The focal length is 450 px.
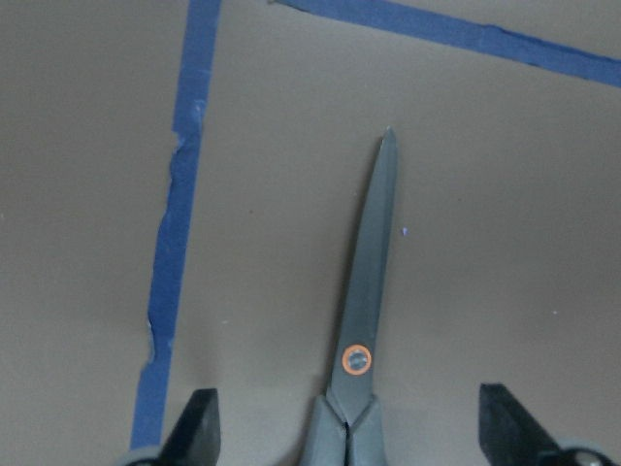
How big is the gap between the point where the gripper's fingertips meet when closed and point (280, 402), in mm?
24

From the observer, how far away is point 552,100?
171 millimetres

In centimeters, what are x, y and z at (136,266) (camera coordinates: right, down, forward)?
(-5.9, 1.1, 15.2)

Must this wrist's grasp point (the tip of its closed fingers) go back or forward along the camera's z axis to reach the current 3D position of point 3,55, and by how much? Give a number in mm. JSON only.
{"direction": "back", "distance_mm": 21}

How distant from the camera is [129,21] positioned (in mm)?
144

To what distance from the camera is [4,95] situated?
140 millimetres

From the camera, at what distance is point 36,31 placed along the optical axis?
140 mm

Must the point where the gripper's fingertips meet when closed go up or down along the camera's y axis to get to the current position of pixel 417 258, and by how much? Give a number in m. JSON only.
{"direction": "up", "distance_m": 0.049}

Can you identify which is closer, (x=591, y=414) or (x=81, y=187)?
(x=81, y=187)

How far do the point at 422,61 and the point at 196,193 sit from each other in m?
0.093

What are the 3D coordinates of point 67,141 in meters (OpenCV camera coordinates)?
(-0.079, -0.030, 0.144)

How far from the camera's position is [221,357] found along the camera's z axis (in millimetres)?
159

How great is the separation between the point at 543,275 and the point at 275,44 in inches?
5.26

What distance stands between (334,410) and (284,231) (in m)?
0.066

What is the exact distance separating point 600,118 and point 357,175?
0.100 meters

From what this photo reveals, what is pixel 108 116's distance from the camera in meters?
0.146

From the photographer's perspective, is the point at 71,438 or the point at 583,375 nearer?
the point at 71,438

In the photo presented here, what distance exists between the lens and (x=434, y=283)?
0.170 m

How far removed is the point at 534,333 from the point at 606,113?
9.1cm

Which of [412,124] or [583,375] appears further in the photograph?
[583,375]

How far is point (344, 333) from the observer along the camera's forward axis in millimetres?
158

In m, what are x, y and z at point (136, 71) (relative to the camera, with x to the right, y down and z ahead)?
(-0.057, -0.053, 0.146)

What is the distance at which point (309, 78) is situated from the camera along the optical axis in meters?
0.155

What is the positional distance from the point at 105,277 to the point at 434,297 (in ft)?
0.385

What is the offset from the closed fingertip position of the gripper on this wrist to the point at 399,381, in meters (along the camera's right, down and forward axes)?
(0.021, -0.002, 0.011)
